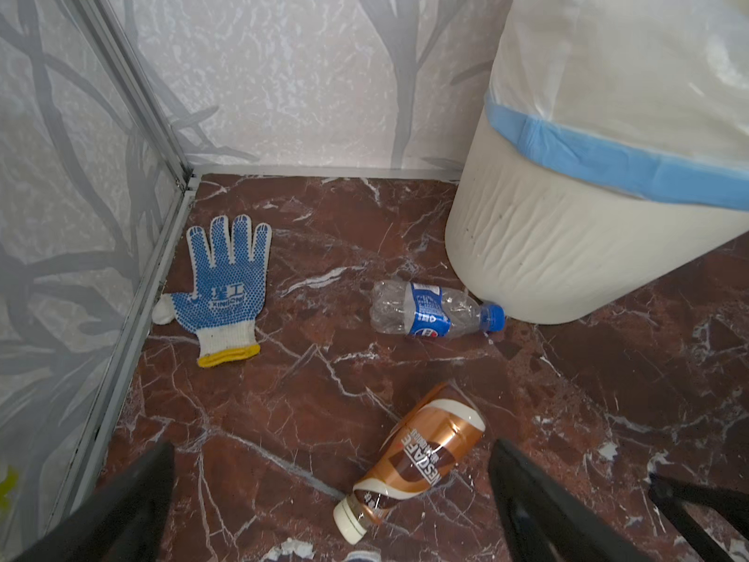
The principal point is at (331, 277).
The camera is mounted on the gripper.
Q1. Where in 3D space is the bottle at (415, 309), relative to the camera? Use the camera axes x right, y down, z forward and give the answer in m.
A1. (0.095, 0.031, 0.358)

